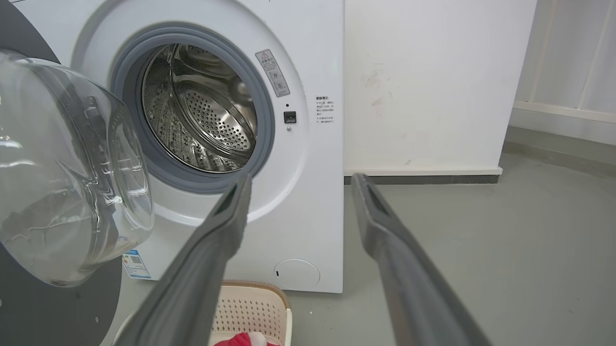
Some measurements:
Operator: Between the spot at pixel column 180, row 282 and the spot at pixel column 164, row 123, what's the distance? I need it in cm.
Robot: Straight line: 82.0cm.
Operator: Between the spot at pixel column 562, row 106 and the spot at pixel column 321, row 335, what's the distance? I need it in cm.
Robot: Straight line: 161.5cm.
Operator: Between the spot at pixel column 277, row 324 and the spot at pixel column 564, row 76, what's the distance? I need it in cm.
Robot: Straight line: 170.7cm.
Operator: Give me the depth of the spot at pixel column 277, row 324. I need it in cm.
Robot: The camera is 54.2cm from the spot at pixel column 277, row 324.
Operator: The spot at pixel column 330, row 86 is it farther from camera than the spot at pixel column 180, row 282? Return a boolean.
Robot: true
